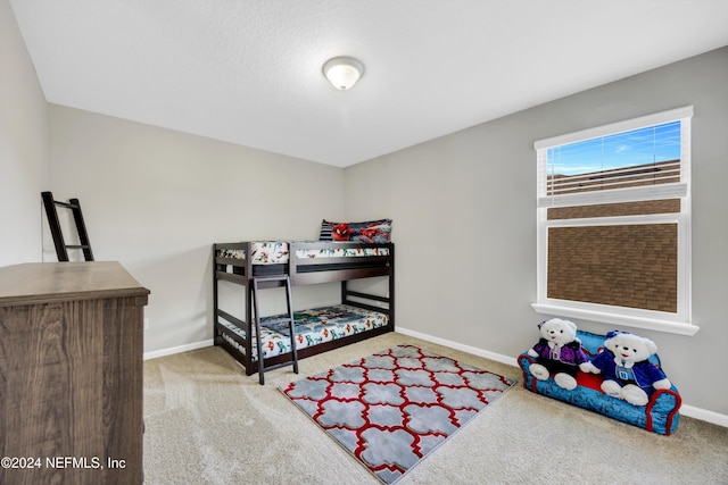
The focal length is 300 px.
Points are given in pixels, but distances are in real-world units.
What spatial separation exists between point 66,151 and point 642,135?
453 centimetres

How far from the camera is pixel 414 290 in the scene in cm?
359

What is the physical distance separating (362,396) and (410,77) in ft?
7.61

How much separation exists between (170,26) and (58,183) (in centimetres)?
188

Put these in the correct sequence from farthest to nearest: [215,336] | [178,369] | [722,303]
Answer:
1. [215,336]
2. [178,369]
3. [722,303]

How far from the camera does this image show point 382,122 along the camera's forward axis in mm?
2918

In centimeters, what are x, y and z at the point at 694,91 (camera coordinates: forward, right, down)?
(195, 211, -97)

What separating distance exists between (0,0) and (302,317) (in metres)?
3.17

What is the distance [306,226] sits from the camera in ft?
13.7

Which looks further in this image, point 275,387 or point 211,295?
point 211,295

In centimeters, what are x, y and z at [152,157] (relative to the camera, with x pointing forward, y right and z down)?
(298, -206, -83)

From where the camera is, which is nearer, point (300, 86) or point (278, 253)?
point (300, 86)

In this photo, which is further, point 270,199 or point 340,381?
point 270,199

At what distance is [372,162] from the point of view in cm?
412

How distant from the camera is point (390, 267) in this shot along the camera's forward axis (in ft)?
12.4

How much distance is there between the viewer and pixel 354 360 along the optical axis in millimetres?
2879

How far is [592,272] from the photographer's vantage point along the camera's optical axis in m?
2.41

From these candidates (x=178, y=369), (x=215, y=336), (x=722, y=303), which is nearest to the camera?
(x=722, y=303)

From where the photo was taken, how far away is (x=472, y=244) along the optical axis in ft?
9.98

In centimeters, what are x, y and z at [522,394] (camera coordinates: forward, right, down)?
(226, 118, 113)

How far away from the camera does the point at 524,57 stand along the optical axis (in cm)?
194

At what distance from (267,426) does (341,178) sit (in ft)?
11.3

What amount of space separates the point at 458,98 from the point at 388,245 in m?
1.85
